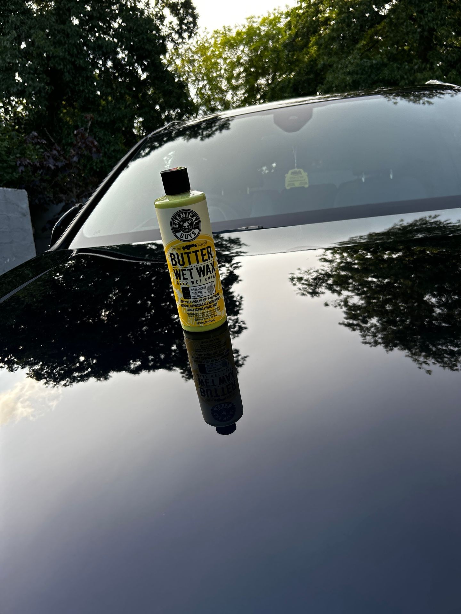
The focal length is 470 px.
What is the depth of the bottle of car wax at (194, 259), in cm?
95.7
